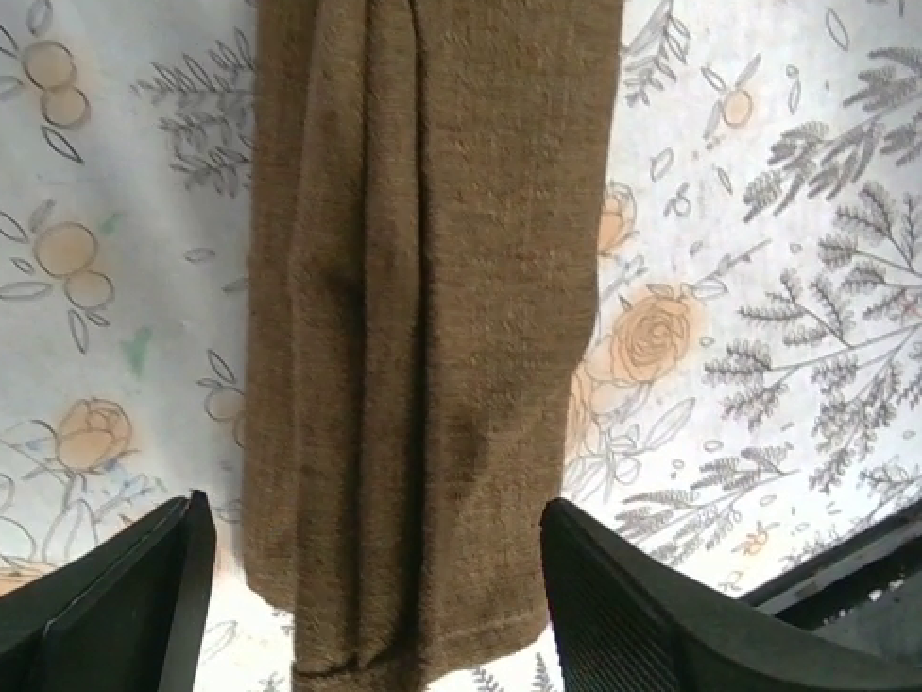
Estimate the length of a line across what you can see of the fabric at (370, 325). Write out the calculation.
Actual size ≈ 7.5 cm
Edges: (250, 321), (588, 333)
Size in pixels = √((588 - 250)² + (333 - 321)²) = 338 px
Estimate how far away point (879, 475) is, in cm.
29.0
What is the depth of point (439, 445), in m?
0.164
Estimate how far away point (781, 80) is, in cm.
21.5
